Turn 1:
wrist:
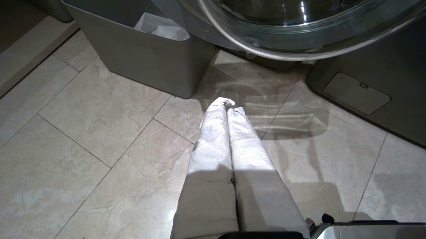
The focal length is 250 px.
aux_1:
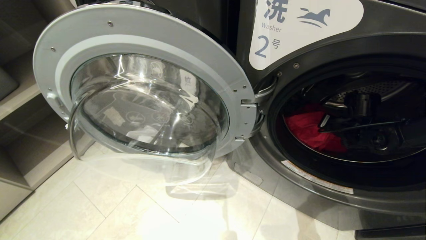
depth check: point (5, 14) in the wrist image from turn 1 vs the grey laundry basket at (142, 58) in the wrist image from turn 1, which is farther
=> Point (5, 14) in the wrist image from turn 1
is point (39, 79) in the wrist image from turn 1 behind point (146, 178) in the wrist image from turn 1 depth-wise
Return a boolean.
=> True
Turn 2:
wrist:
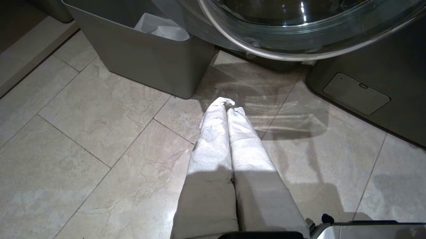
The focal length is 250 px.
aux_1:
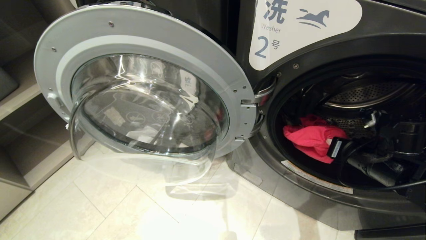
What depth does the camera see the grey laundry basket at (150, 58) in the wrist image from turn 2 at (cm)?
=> 69.8 cm
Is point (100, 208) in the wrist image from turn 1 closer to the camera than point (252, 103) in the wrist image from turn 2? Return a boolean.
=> True
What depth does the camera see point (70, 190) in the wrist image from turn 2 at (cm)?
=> 71.9 cm
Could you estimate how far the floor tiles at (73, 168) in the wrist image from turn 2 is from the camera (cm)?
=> 74.6 cm
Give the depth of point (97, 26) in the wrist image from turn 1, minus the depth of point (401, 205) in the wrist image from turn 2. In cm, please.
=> -13.2 cm
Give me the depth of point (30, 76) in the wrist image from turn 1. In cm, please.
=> 87.1 cm
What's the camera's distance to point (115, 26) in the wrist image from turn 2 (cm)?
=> 60.7 cm
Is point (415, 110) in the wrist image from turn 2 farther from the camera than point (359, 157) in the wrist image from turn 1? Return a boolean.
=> False
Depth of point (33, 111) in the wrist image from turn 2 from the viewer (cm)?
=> 81.4 cm
